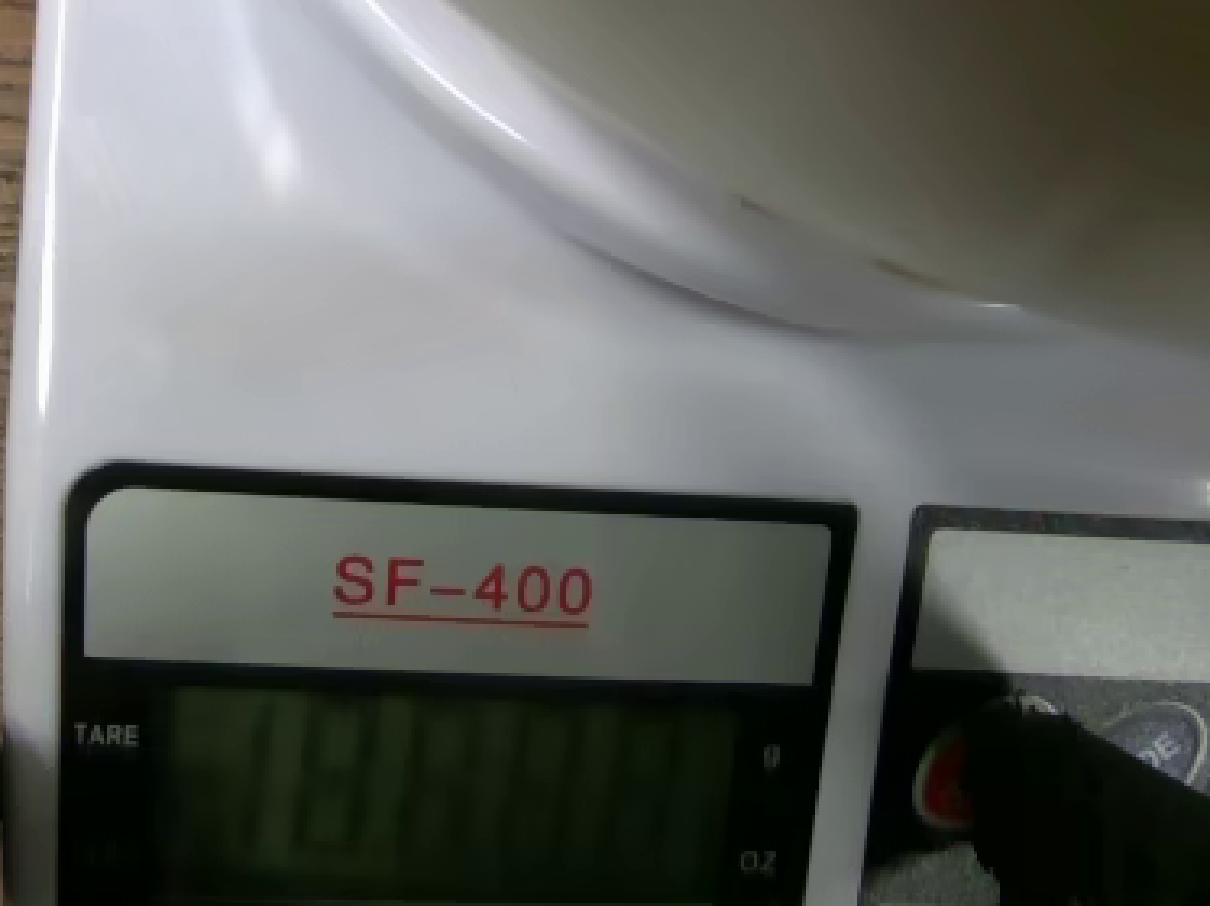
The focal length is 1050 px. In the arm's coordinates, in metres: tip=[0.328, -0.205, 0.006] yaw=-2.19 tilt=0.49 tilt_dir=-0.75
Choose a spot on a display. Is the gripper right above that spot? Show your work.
Display: pixel (448, 781)
Spot straight below the gripper: (499, 763)
Gap right in the image ≈ -0.004 m
Gap up in the image ≈ -0.001 m
Image right, in the arm's axes = (cos(yaw), sin(yaw)) = (cos(-2.19), sin(-2.19)) = (-0.580, -0.814)
Image up, in the arm's axes = (-sin(yaw), cos(yaw)) = (0.814, -0.580)
Move = gap right · image right + gap up · image up = -0.004 · (-0.580, -0.814) + (-0.001) · (0.814, -0.580) = (0.002, 0.004) m
New position = tip + move = (0.328, -0.205) + (0.002, 0.004) = (0.330, -0.201) m
Length of the move = √(0.002² + 0.004²) = 0.004 m
Lined up (within 0.02 m)? 0.004 < 0.02, so yes
